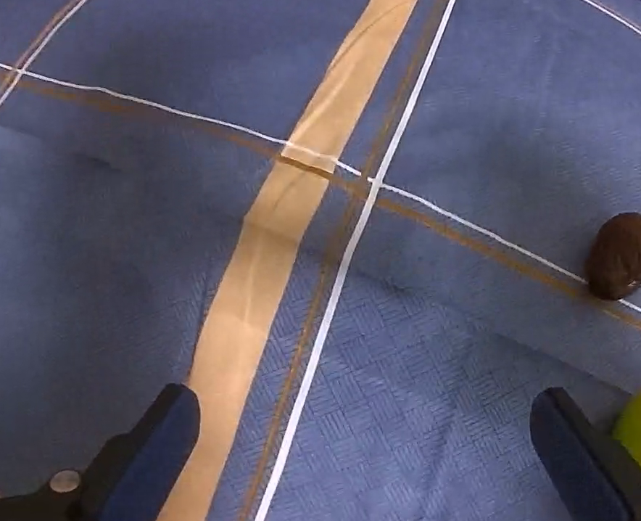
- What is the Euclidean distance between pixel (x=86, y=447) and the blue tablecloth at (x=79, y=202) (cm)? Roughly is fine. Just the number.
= 11
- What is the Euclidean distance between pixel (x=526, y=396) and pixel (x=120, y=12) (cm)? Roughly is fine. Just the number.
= 31
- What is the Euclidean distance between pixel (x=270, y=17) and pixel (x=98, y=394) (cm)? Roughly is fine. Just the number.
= 21
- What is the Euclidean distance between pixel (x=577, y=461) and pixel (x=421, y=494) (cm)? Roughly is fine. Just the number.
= 9
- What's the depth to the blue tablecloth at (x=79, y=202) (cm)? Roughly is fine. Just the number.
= 19
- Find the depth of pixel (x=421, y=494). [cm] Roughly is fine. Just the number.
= 15
